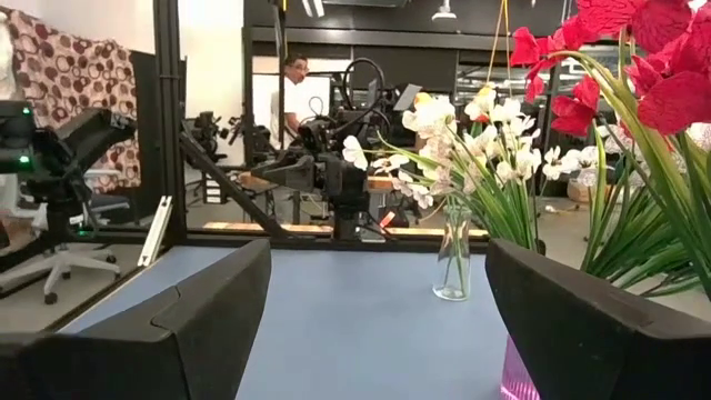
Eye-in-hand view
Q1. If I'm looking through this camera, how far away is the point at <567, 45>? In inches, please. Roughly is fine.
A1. 7

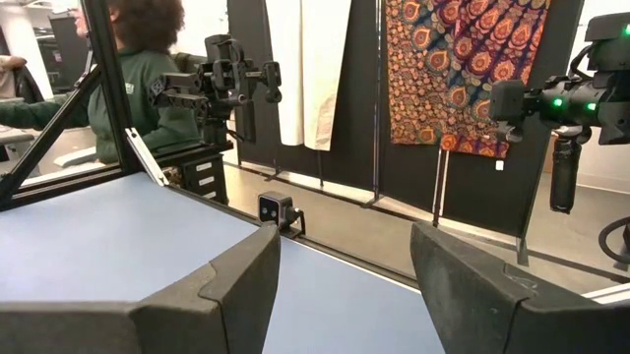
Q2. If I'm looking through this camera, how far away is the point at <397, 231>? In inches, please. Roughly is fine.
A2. 77

